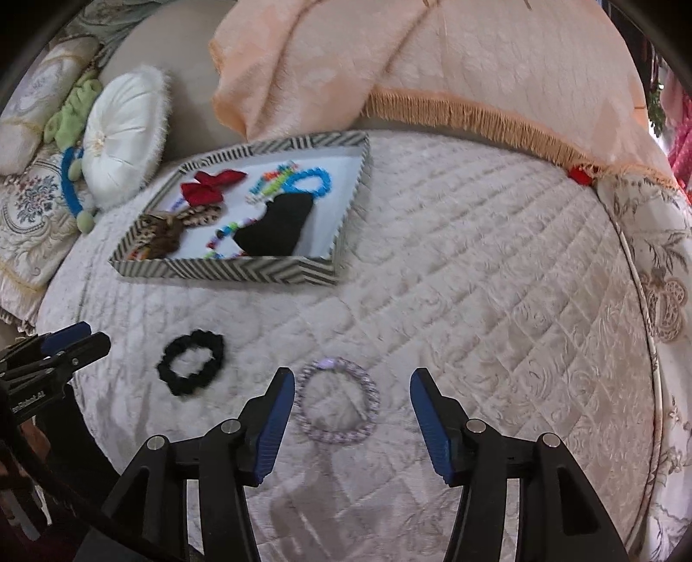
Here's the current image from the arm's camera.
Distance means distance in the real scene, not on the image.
- straight-line distance the spot at <206, 119> to the spot at <275, 477>: 68 cm.
- the spot at <549, 372> depth (from camera): 15 cm.
- the spot at <443, 402> compared to the spot at <307, 531>, nearer: The spot at <443, 402>.
